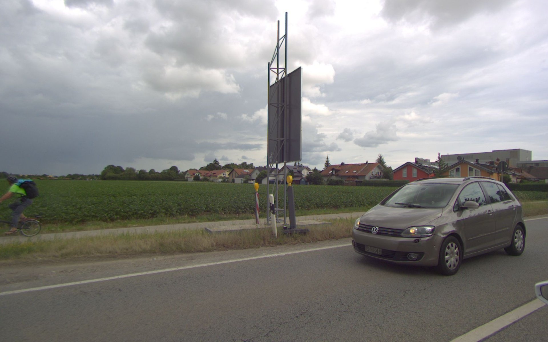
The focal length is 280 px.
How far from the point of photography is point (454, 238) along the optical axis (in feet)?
15.5

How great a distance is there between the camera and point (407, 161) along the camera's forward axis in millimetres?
67717

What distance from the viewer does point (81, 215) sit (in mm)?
10679

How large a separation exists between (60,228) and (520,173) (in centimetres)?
9558

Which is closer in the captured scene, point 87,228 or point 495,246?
point 495,246

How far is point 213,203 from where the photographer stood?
1348cm

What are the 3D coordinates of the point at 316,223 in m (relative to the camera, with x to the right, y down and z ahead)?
(1.15, 1.39, 7.96)

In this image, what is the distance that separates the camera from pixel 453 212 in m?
4.92

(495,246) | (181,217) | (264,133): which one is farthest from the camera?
(181,217)

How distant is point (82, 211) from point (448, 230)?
39.6ft

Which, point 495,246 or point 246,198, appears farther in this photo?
point 246,198

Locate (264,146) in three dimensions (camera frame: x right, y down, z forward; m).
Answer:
(-0.33, -0.74, 8.10)

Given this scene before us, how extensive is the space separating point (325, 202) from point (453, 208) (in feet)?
39.0

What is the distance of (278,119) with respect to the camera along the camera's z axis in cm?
857

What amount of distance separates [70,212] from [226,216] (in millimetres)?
6184

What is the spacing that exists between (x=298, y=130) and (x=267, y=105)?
2.29 meters

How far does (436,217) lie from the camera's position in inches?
191

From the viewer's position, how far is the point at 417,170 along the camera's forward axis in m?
65.9

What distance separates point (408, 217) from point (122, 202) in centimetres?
1105

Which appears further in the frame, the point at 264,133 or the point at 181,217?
the point at 181,217

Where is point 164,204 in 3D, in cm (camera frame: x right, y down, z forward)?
(-493, 133, 1238)

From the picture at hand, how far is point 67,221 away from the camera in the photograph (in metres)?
10.4

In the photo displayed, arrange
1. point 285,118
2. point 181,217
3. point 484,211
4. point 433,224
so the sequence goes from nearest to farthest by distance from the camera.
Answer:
point 433,224 < point 484,211 < point 285,118 < point 181,217
